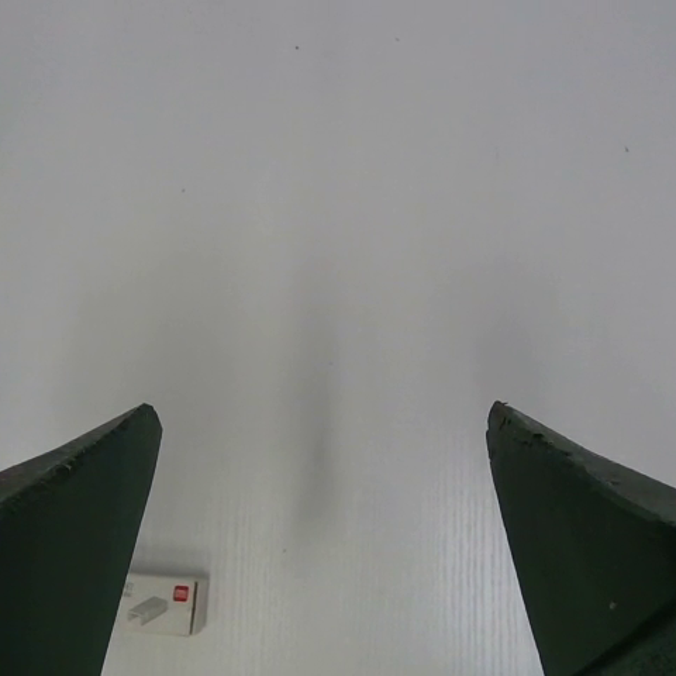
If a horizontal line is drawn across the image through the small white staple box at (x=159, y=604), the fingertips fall above it.
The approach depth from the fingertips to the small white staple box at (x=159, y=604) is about 0.7 cm.
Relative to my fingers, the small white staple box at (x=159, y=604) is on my left.
